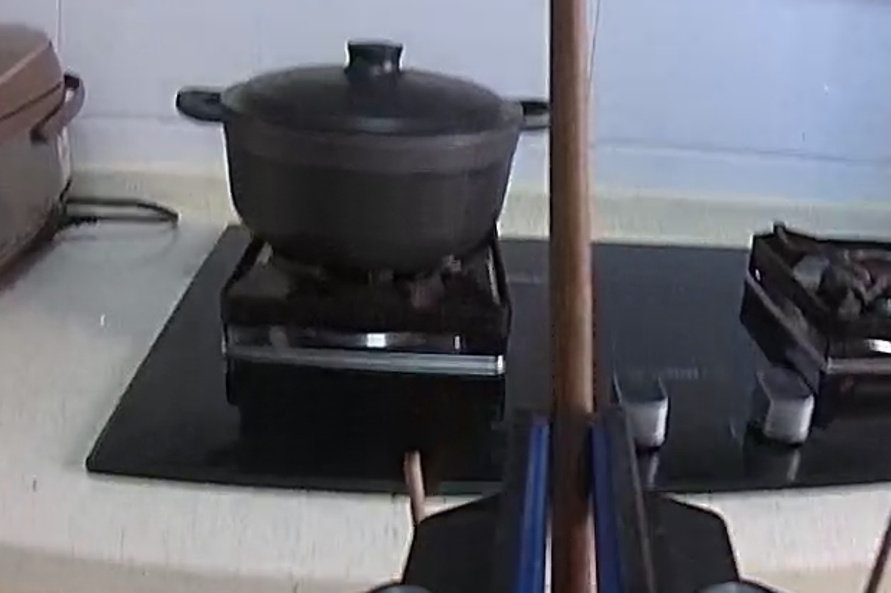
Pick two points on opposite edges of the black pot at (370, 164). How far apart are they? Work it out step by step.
True size ≈ 17.4 cm
Edges: (302, 260), (387, 43)
Size in pixels = √((387 - 302)² + (260 - 43)²) = 233 px
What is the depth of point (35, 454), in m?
0.464
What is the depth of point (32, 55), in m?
0.685
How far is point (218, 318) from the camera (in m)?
0.664
